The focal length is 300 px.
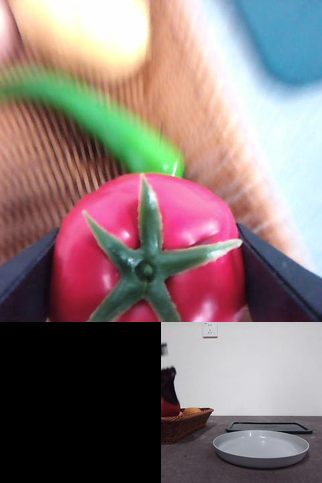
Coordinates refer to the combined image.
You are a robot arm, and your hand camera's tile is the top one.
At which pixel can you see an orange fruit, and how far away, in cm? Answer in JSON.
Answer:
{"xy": [87, 30], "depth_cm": 19.1}

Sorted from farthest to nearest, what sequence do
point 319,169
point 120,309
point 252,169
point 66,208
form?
point 319,169
point 66,208
point 252,169
point 120,309

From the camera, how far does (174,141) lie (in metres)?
0.216

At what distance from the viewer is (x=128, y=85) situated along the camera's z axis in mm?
236

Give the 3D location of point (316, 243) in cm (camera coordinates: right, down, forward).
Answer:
(11.1, 5.9, 22.4)

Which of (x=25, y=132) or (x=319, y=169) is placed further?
(x=319, y=169)

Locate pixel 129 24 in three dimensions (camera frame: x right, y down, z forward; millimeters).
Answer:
(-21, -90, 202)

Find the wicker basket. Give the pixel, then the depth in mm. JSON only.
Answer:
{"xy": [11, 181], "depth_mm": 211}

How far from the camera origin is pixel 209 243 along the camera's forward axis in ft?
0.344

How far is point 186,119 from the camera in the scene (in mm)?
201

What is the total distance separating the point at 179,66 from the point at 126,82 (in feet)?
0.159

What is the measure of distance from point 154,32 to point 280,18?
142 millimetres

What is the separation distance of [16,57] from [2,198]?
4.15 inches

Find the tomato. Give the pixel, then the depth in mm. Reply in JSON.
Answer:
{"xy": [147, 257], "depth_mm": 99}

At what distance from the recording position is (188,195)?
0.117 metres

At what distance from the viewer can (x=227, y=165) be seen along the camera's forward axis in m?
0.175

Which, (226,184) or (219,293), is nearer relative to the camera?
(219,293)

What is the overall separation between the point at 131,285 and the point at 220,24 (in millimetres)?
261

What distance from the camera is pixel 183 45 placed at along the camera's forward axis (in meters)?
0.197

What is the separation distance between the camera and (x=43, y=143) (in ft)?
0.727
